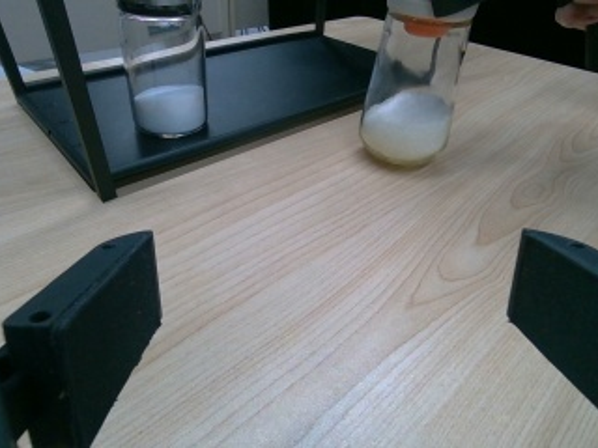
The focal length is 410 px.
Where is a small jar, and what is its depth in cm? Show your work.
Pixel: (161, 34)
Opposite edges: (125, 70), (204, 65)
Size in pixels = √((204 - 125)² + (70 - 65)²) = 79 px
True size ≈ 5.7 cm
Depth = focal length × true size / size in pixels = 410 × 5.7 / 79 = 29.6 cm
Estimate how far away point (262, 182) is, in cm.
29.0
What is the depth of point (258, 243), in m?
0.237
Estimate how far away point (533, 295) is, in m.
0.087
